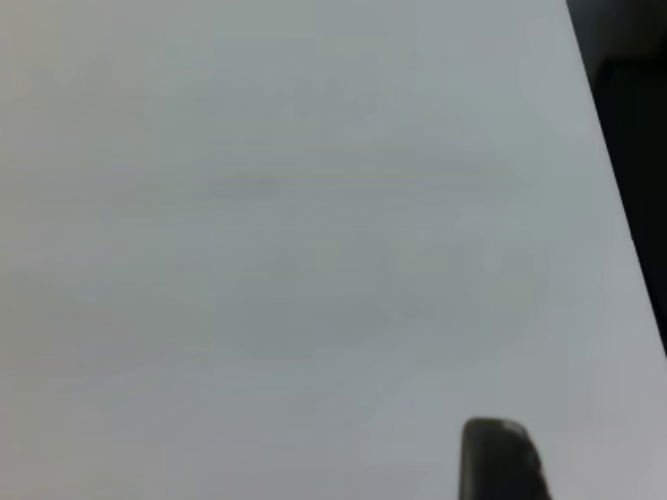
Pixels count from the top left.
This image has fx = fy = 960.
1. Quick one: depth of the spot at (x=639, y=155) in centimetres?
75.4cm from the camera.
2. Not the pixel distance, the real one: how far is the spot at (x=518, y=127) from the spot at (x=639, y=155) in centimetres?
Just about 22.8cm.
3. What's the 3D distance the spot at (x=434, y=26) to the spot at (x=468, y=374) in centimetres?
Looks like 22.9cm.
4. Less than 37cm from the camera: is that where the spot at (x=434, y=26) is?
No
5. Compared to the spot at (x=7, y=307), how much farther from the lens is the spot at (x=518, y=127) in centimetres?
About 7.6cm.
